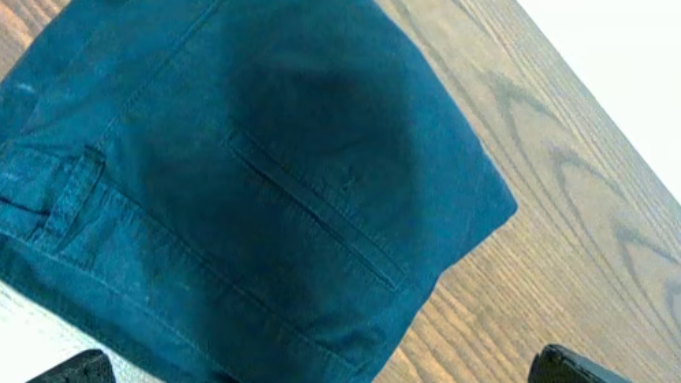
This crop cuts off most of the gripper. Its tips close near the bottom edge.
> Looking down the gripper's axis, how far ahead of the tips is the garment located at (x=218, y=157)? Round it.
6 in
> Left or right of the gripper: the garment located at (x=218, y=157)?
Left
